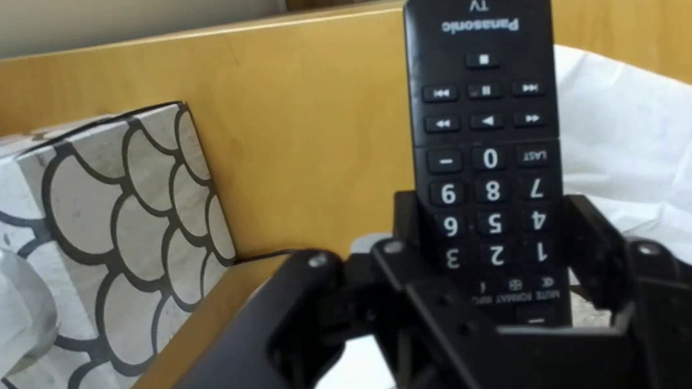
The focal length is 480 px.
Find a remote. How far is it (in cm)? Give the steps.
Location: (478, 27)
Endpoints: (413, 160), (559, 150)
Apparent size = √((559 - 413)² + (160 - 150)²) = 146 px
Actual size ≈ 4.8 cm
Distance from the camera = focal length · actual size / apparent size = 480 · 4.8 / 146 = 15.8 cm
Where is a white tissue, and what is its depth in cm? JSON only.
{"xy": [15, 301], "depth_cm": 18.2}
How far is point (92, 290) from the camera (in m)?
0.205
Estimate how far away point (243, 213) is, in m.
0.324
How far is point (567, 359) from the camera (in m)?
0.089
